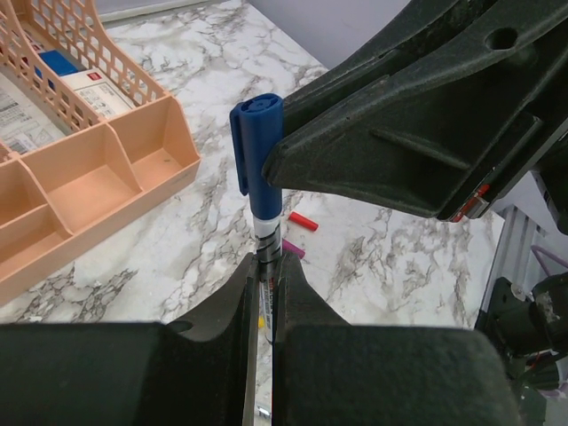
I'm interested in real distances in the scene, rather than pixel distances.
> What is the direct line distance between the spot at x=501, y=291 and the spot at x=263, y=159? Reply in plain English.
Around 58.8 centimetres.
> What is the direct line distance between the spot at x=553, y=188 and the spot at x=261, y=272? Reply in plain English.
Around 20.2 centimetres.
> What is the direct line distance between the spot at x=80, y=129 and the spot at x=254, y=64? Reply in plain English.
Around 35.3 centimetres.
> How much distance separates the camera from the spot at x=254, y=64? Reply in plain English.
62.1 centimetres.
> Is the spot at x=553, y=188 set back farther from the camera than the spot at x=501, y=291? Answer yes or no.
No
